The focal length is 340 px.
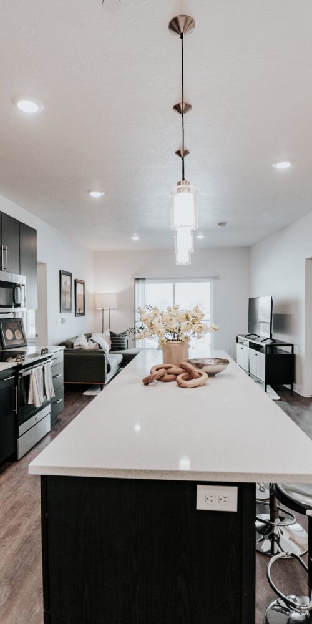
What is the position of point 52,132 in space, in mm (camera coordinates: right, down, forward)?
(-761, -1322, 2488)

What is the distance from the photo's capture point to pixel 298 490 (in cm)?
137

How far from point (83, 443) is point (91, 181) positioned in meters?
2.96

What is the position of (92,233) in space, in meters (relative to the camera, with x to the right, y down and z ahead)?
(-1.12, -1.39, 5.98)

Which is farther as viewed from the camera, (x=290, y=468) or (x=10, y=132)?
(x=10, y=132)

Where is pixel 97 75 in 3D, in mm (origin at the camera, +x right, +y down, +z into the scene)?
(-326, -1319, 1885)

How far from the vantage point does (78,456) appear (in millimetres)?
1068

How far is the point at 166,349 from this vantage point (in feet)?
7.58

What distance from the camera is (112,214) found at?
15.5 ft

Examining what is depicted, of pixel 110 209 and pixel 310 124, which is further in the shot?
pixel 110 209

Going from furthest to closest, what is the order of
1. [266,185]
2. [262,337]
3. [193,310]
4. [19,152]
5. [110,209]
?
[262,337] → [110,209] → [266,185] → [19,152] → [193,310]

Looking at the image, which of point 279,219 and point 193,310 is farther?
point 279,219

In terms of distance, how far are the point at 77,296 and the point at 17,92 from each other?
473 cm

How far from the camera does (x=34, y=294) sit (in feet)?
13.1

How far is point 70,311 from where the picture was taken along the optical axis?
6125 millimetres

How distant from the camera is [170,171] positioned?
3.27 metres

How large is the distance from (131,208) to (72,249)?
227cm

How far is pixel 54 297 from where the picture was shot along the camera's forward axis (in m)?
5.37

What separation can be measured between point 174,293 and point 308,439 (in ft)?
22.7

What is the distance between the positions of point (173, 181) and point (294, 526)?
313cm

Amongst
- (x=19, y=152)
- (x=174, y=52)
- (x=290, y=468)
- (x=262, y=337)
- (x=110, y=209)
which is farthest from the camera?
(x=262, y=337)

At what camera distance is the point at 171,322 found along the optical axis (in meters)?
2.26

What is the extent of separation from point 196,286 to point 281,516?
19.8ft
